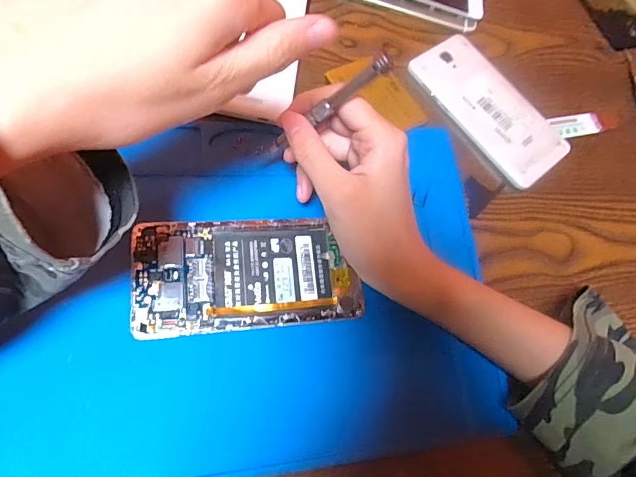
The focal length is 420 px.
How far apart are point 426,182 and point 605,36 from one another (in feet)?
0.950

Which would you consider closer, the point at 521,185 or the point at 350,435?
the point at 350,435

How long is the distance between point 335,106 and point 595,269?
0.253 meters

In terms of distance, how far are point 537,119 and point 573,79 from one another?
0.087 m

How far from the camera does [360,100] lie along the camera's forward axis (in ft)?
0.794

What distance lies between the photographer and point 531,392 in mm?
253

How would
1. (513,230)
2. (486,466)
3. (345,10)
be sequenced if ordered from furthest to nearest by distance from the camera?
1. (345,10)
2. (513,230)
3. (486,466)

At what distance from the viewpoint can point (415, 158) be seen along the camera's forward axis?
329 millimetres

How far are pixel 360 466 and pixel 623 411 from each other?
0.154 meters

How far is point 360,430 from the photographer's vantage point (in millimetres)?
259

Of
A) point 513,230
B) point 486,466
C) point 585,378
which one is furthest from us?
point 513,230

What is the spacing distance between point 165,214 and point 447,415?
22.3 cm

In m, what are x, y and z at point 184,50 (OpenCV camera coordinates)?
(-0.044, -0.063, 0.142)

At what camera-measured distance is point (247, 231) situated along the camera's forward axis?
0.279 metres

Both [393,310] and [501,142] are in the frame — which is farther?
[501,142]

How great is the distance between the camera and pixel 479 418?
27.6 cm

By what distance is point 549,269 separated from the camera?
328 mm

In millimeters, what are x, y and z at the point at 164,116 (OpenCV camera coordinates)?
(-56, -44, 154)

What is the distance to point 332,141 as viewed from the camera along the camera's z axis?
0.886 feet

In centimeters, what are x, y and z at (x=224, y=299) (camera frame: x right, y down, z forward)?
(-5.7, 3.8, 26.0)

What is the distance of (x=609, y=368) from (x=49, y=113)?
0.300 m

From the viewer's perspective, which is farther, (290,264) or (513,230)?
(513,230)

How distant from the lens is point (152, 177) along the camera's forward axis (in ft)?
0.899
